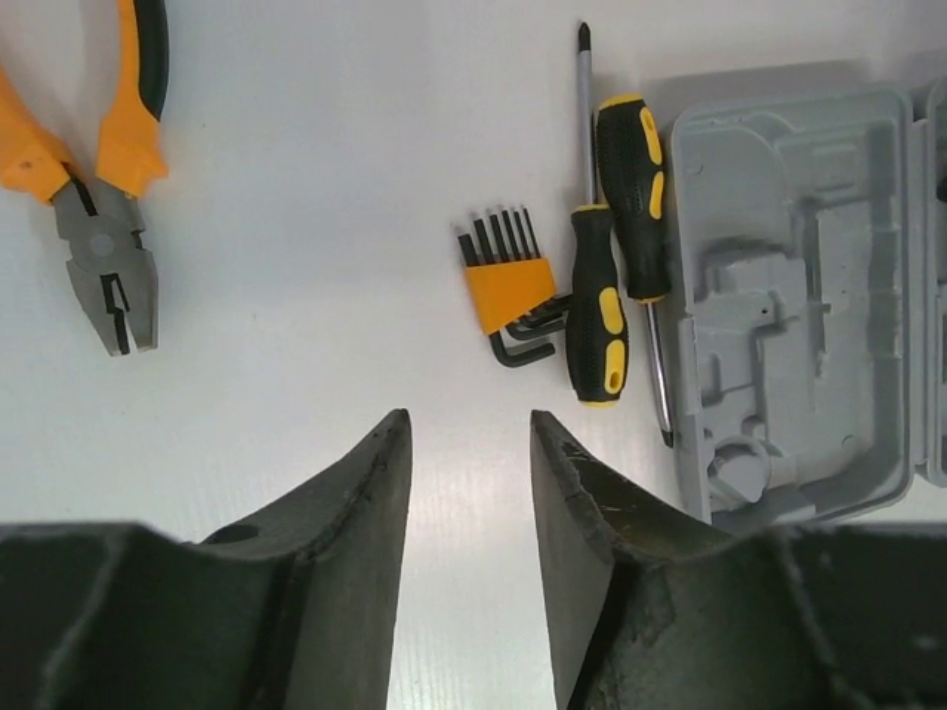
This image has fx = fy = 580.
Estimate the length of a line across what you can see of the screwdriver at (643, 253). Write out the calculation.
Actual size ≈ 15.7 cm
Endpoints: (621, 97), (670, 445)
Apparent size = √((670 - 621)² + (445 - 97)²) = 351 px
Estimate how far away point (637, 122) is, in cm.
22.4
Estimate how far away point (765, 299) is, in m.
0.271
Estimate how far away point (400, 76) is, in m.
0.222
